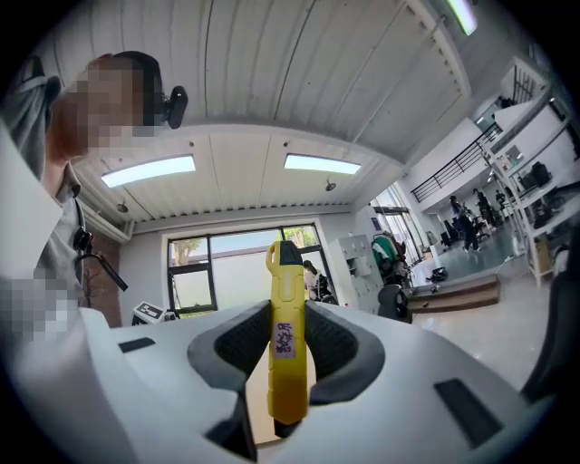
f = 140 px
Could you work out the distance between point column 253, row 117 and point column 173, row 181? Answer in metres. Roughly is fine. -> ~1.5 metres
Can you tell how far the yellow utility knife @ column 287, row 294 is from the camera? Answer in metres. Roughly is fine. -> ~0.1 metres
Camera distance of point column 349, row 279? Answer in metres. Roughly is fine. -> ~2.6 metres
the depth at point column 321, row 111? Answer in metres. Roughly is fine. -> ~1.3 metres
